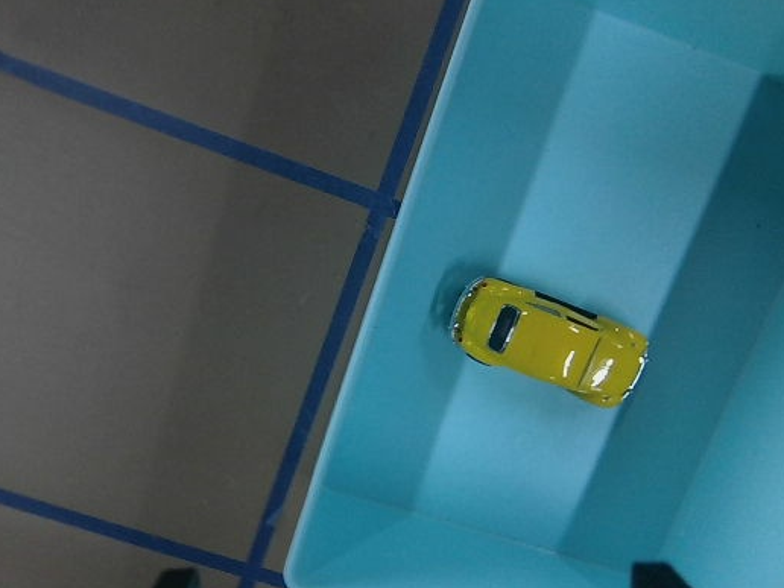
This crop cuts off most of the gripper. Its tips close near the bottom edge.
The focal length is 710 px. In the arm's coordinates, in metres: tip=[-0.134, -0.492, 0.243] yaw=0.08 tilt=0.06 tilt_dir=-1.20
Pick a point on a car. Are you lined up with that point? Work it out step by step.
Car: pixel (509, 325)
Going straight down, the gripper lands at: (372, 353)
Error right in the image: about 0.072 m
Error up in the image: about 0.019 m
Image right, in the arm's axes = (cos(yaw), sin(yaw)) = (cos(0.08), sin(0.08)) = (0.997, 0.080)
Image up, in the arm's axes = (-sin(yaw), cos(yaw)) = (-0.080, 0.997)
Move = error right * image right + error up * image up = 0.072 * (0.997, 0.080) + 0.019 * (-0.080, 0.997) = (0.070, 0.025) m
Goal = tip + move = (-0.134, -0.492) + (0.070, 0.025) = (-0.064, -0.467) m
Distance to move = sqrt(0.070^2 + 0.025^2) = 0.074 m
Lined up (within 0.02 m)? 0.074 >= 0.02, so no
